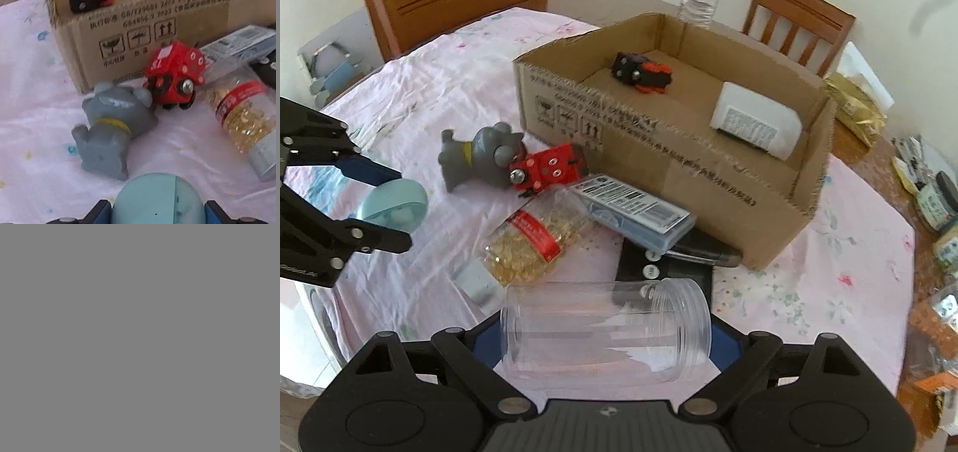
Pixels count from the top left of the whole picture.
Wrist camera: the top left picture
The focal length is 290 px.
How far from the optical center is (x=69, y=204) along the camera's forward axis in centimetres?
19.5

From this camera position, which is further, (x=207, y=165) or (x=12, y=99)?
(x=12, y=99)

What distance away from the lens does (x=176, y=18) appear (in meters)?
0.237

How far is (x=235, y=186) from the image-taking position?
0.191 meters

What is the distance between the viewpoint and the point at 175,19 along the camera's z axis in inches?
9.35

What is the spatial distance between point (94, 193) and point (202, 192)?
3.04 inches

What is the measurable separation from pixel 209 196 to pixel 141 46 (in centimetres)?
13.7

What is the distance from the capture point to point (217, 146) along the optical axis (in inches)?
8.40

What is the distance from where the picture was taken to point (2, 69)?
0.978 ft

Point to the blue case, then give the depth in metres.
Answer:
(157,222), 0.133 metres

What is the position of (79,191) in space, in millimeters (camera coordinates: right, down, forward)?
(-43, 57, 201)

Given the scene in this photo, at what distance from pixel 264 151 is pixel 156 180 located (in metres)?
0.075

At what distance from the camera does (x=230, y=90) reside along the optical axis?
7.84 inches

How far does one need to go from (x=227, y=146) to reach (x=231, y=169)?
20 mm

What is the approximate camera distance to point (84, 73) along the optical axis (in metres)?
0.243

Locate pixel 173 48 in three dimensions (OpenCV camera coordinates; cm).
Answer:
(2.7, -5.0, 22.2)

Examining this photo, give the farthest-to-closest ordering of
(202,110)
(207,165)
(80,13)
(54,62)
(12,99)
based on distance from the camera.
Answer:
(80,13)
(54,62)
(12,99)
(202,110)
(207,165)

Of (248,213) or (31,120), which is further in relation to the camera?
(31,120)
